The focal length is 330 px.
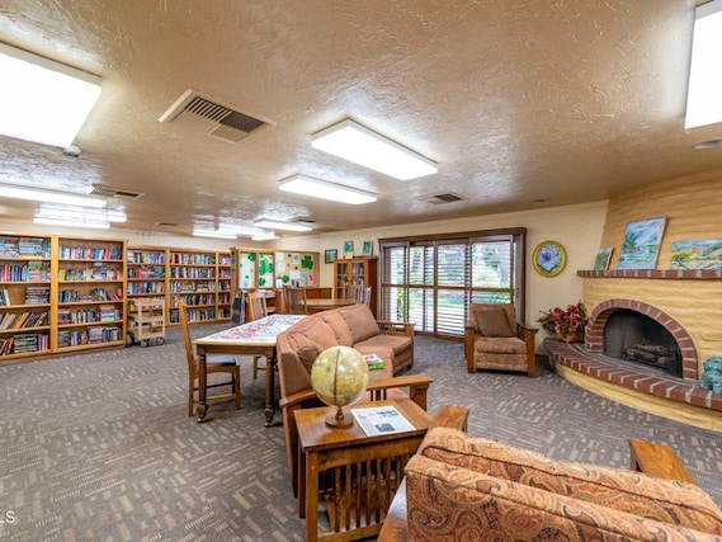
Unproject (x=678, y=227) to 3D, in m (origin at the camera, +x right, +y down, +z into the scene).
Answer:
(3.33, -0.45, 3.39)

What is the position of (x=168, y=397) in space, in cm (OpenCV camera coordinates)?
(-203, 134, 351)

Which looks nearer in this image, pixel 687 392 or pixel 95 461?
pixel 95 461

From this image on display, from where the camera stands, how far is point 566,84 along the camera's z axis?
1709 mm

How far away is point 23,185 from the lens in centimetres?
387

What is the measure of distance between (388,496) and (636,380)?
2.95 meters

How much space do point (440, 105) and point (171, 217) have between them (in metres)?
5.84

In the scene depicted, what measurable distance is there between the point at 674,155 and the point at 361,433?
3.40 metres

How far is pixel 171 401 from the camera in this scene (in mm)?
3409

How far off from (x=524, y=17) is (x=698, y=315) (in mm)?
3471

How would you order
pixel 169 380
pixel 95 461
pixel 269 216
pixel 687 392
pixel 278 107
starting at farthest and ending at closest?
1. pixel 269 216
2. pixel 169 380
3. pixel 687 392
4. pixel 95 461
5. pixel 278 107

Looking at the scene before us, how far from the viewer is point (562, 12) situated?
1.24 meters

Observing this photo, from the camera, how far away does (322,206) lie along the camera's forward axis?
5.05 meters

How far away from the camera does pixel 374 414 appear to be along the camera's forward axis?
5.68 ft

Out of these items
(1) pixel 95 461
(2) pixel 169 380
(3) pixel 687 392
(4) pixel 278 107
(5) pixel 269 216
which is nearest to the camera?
(4) pixel 278 107

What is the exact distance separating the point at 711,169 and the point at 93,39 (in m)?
4.85

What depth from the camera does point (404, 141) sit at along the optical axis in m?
2.47

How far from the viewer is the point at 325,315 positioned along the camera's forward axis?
350 centimetres

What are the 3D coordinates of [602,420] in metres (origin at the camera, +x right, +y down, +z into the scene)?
(2.18, 1.35, 2.93)

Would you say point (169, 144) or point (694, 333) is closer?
point (169, 144)

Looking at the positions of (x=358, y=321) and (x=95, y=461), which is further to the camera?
(x=358, y=321)

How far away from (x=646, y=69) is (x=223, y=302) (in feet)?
29.9

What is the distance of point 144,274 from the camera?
7.53 metres
